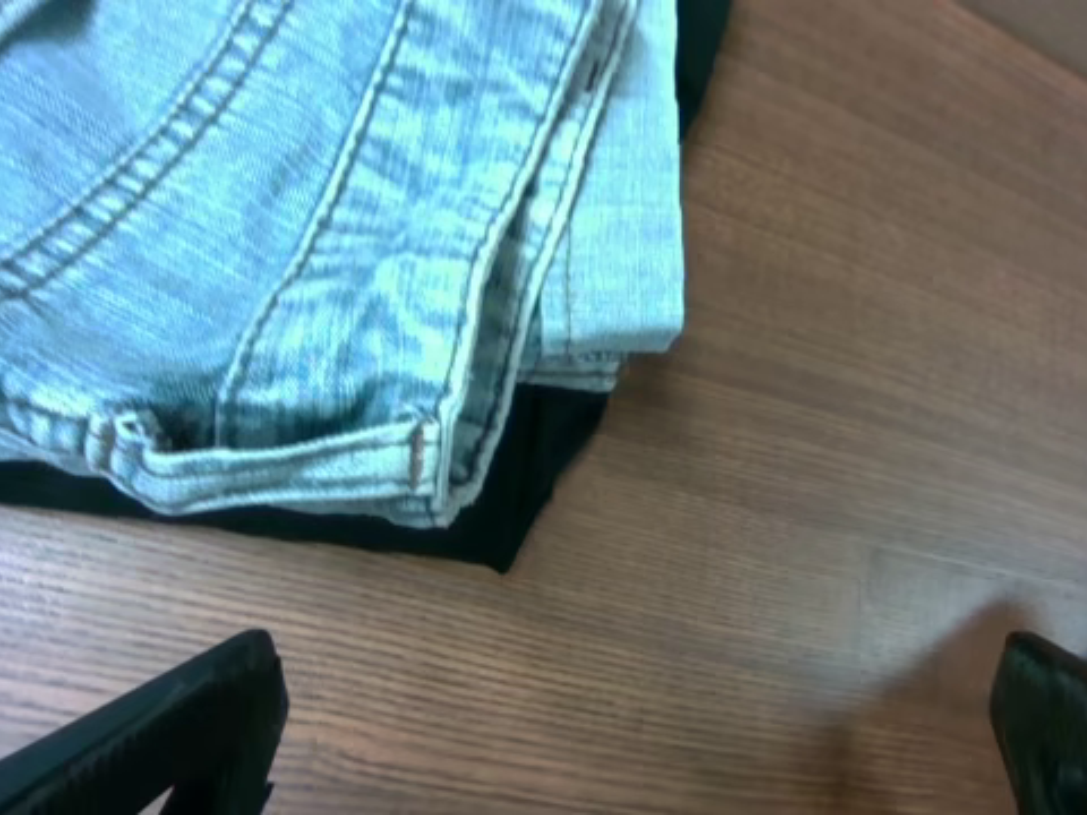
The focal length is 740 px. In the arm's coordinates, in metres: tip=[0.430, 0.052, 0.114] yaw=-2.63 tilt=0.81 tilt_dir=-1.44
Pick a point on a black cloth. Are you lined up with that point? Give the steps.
Black cloth: at (521, 490)
Where the gripper would land, going straight down: (477, 641)
Error right in the image: about 0.005 m
Error up in the image: about 0.040 m
Image right, in the arm's axes = (cos(yaw), sin(yaw)) = (cos(-2.63), sin(-2.63)) = (-0.872, -0.490)
Image up, in the arm's axes = (-sin(yaw), cos(yaw)) = (0.490, -0.872)
Move = error right * image right + error up * image up = 0.005 * (-0.872, -0.490) + 0.040 * (0.490, -0.872) = (0.015, -0.037) m
New position = tip + move = (0.430, 0.052) + (0.015, -0.037) = (0.445, 0.015) m
Distance to move = sqrt(0.015^2 + (-0.037)^2) = 0.040 m
Lined up (within 0.02 m)? 0.040 >= 0.02, so no
